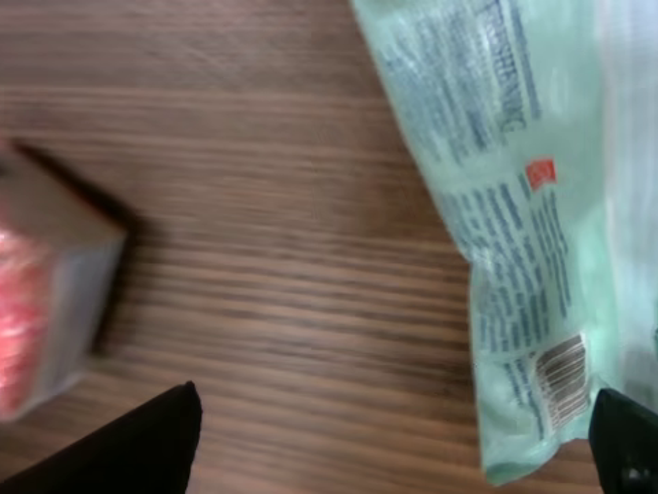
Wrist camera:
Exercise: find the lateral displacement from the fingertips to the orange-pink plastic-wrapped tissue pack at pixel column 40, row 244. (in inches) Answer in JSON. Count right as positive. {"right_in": -3.7}
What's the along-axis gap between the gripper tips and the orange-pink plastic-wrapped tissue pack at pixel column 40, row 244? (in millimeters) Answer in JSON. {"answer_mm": 34}
